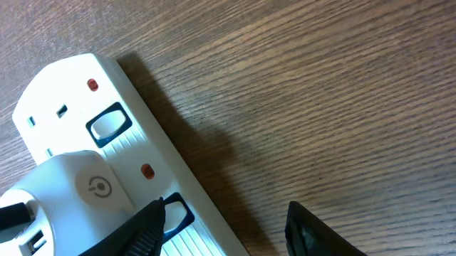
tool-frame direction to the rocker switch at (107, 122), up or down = up
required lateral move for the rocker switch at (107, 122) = left
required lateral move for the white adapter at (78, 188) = left
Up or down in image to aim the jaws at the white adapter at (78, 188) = up
